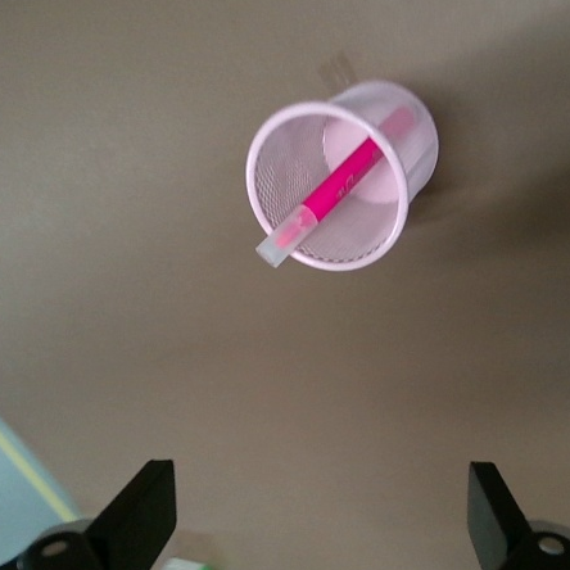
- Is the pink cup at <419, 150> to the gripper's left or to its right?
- Right
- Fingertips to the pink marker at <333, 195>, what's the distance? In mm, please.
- 160 millimeters
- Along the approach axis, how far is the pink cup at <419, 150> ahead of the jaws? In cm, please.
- 12.4 centimeters
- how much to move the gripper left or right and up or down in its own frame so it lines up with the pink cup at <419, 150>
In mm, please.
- Right 45 millimeters, then up 126 millimeters
